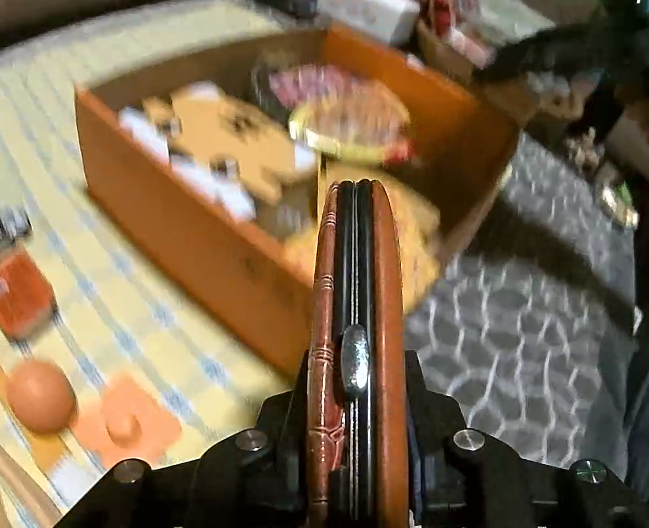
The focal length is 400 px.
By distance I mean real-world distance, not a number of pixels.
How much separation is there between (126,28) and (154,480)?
0.61m

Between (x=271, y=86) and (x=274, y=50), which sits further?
(x=274, y=50)

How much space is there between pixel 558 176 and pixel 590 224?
3.95 inches

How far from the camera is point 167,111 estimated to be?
0.883 ft

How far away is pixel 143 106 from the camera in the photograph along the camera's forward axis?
0.27m

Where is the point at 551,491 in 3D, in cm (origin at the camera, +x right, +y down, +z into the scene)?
(4.6, 4.8, 6.5)

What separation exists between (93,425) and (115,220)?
0.14 m

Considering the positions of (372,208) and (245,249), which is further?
(245,249)

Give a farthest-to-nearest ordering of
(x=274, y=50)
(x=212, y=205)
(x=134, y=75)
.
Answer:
(x=274, y=50) → (x=134, y=75) → (x=212, y=205)

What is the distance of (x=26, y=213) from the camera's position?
9.40 inches

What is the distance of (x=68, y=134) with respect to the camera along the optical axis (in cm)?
30.3

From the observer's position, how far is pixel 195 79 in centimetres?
29.7

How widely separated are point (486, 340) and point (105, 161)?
0.983 ft

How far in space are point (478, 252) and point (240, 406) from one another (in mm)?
253

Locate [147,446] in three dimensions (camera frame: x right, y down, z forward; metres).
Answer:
(-0.095, 0.095, 0.183)

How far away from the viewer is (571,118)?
0.55 m

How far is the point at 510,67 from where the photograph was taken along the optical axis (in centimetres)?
23.6

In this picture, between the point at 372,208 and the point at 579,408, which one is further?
the point at 579,408

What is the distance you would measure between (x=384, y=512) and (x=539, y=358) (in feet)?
0.92

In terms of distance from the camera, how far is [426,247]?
0.763 ft

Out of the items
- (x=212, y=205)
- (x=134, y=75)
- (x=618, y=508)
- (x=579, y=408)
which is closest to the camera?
(x=618, y=508)

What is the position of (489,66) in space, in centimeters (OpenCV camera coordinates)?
(11.6, -14.2, 24.7)

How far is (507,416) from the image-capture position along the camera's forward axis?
25.4cm
